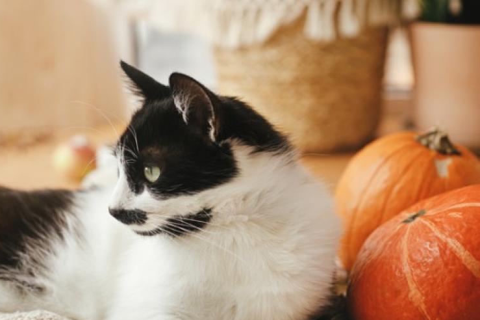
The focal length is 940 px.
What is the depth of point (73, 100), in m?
1.72
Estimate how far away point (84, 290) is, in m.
0.79
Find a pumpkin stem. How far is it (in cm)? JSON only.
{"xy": [438, 142], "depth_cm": 89.3}
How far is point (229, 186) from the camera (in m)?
0.70
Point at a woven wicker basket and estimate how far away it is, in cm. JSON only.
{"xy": [310, 85], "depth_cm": 141.6}
